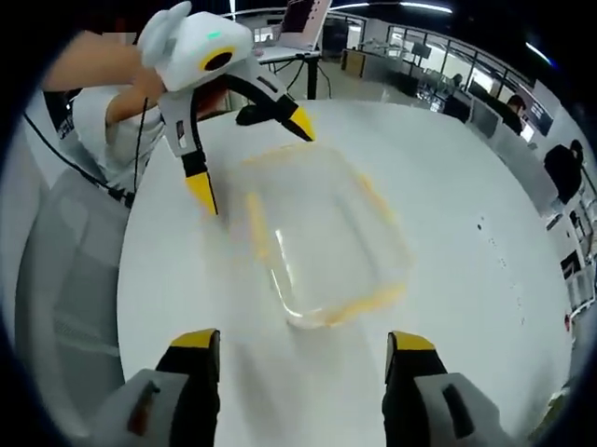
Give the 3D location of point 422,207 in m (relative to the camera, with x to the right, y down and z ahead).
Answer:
(0.190, -0.048, 0.260)

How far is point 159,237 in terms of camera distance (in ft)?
0.743

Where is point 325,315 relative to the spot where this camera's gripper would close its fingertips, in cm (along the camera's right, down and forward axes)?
(1.4, 2.1, 5.5)

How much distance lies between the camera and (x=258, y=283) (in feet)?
0.654

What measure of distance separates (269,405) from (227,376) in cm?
4.9

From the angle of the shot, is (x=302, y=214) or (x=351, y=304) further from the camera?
(x=302, y=214)

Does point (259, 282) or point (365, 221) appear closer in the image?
point (259, 282)

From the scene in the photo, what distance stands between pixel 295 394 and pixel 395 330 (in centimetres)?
11.9

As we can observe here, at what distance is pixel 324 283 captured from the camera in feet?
0.658

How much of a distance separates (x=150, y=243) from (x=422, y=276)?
0.363 m

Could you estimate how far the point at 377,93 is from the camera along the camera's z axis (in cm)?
276.0

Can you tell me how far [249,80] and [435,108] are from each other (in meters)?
4.702

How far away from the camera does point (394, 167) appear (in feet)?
1.007

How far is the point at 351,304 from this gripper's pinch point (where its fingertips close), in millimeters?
75

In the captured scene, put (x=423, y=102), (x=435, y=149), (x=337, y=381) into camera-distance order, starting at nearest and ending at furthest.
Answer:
(x=337, y=381) → (x=435, y=149) → (x=423, y=102)

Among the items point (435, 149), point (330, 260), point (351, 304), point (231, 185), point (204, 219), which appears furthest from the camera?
point (435, 149)

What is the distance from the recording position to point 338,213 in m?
0.248

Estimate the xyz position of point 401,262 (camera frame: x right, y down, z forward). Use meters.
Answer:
(0.122, 0.029, 0.213)

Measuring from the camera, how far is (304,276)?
204mm

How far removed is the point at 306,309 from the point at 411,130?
51.1 cm

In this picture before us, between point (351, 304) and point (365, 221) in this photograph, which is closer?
point (351, 304)

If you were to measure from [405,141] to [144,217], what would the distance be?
0.545m

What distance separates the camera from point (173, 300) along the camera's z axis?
7.24 inches

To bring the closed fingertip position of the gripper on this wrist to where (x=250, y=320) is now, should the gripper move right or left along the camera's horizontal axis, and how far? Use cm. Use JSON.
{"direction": "left", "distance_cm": 6.0}

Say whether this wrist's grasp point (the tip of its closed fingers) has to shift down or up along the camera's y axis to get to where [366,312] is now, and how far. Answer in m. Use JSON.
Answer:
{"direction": "down", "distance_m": 0.021}

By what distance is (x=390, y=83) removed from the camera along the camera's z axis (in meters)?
3.340

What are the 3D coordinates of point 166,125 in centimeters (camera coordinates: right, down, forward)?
(-12.1, -10.2, 12.6)
